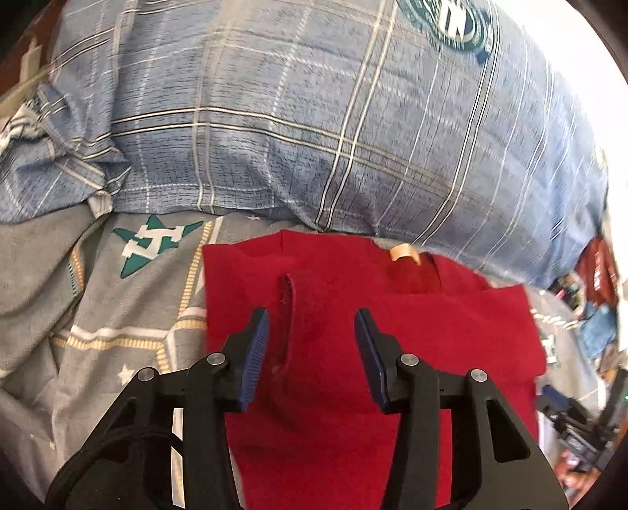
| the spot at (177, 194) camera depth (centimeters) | 24 |
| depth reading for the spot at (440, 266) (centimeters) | 29 |
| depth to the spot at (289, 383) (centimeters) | 14 |
